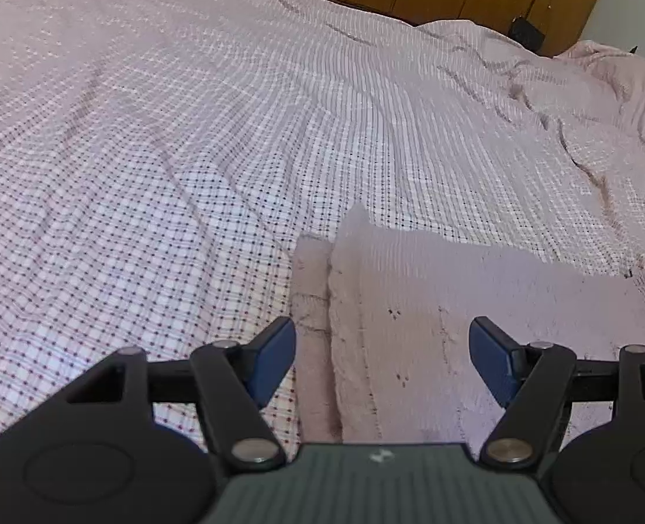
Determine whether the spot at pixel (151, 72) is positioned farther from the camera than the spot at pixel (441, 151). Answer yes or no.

no

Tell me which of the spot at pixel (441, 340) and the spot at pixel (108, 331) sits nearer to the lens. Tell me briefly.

Should be the spot at pixel (108, 331).

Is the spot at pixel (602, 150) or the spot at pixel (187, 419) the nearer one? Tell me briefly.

the spot at pixel (187, 419)

